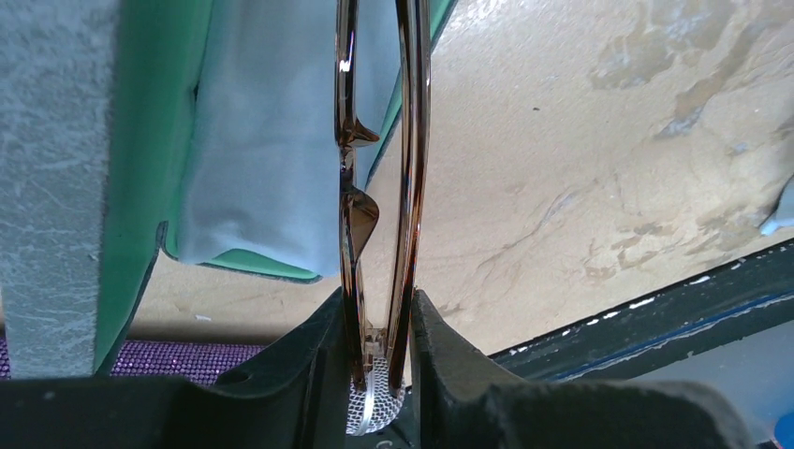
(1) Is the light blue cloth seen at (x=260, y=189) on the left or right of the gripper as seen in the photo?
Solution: Left
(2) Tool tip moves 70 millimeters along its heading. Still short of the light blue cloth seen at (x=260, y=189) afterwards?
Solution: No
